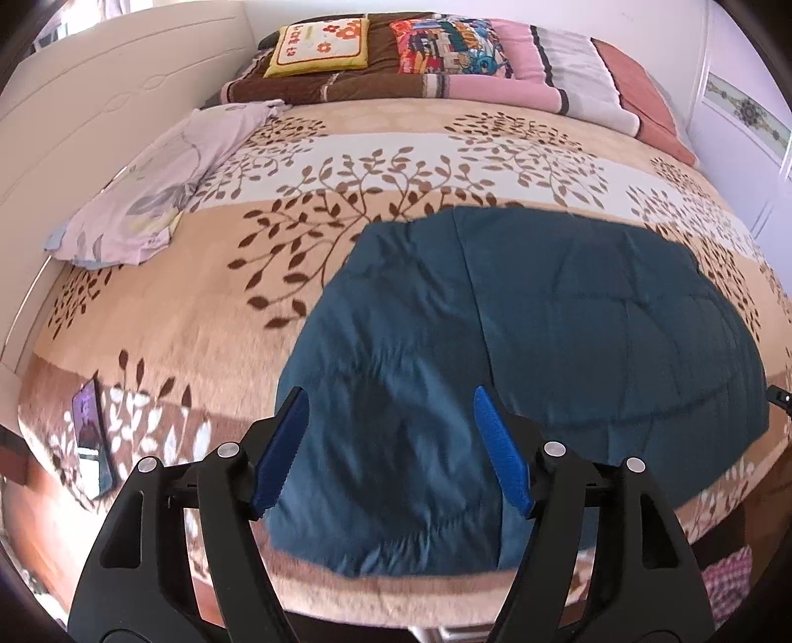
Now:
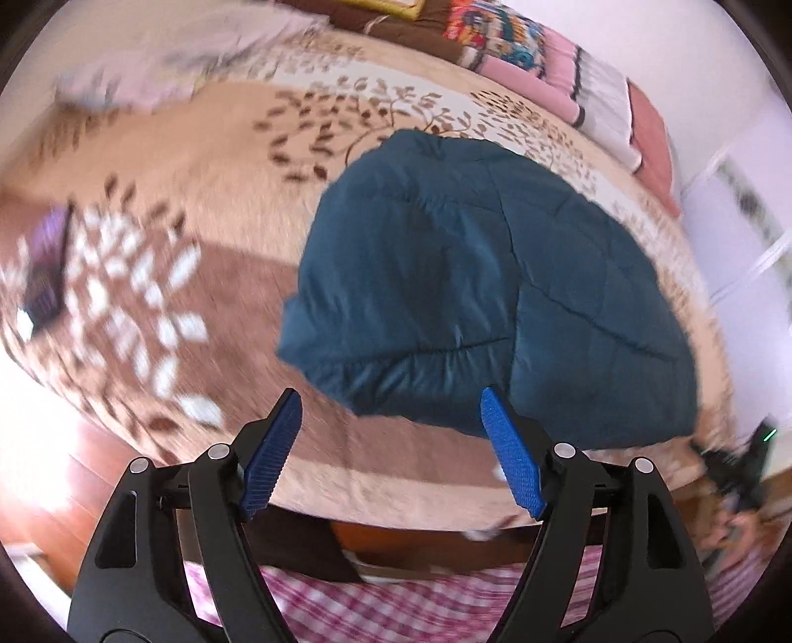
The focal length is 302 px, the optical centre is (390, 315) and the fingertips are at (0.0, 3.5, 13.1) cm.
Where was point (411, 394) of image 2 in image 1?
[389, 572]
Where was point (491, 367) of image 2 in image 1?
[470, 533]
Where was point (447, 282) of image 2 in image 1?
[410, 465]
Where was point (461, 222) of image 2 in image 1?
[421, 377]
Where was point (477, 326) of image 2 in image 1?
[450, 505]
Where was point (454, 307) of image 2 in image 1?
[422, 489]
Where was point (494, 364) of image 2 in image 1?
[473, 529]
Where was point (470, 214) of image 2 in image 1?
[430, 363]
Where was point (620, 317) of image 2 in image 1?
[651, 386]
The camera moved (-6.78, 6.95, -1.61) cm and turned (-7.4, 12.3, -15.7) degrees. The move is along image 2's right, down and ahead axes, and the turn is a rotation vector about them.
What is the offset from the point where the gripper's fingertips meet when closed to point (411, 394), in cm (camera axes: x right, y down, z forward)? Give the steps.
Match in image 1: (389, 572)
Lens distortion: too large to triangulate
Depth ≈ 14.0 cm
Right of the camera = (x − centre x) × depth ÷ focal length = (411 − 390) × 14.0 ÷ 302 = 1.0 cm
Down from the camera = (y − centre y) × depth ÷ focal length = (394 − 315) × 14.0 ÷ 302 = 3.7 cm
From the fingertips = (right, down, depth) − fingertips = (1.0, 3.7, 14.0) − (0.0, 3.5, 13.1) = (1.0, 0.2, 0.9) cm
Between the fingers? maybe
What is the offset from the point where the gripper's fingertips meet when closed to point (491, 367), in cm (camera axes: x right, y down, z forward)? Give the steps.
Match in image 1: (470, 533)
Lens distortion: significant, but it mostly cancels in the depth
Corrected for the turn = (470, 533) rotated by (7.4, -12.3, 15.7) degrees = (350, 480)
Parallax in x = 350 − 491 = -141 px
Pixels from centre = 350 − 390 = -40 px
Depth = (focal length × move right − pixels from centre × move ahead) ÷ parallax = (302 × (-6.78) − (-40) × (-1.61)) ÷ (-141) = (-2047.56 − 64.4) ÷ (-141) = -2111.96 ÷ (-141) = 15.0 cm
Right of the camera ≈ 5.2 cm
Down from the camera ≈ 2.7 cm
From the fingertips = (right, down, depth) − fingertips = (5.2, 2.7, 15.0) − (0.0, 3.5, 13.1) = (5.2, -0.8, 1.9) cm
Between the fingers? no
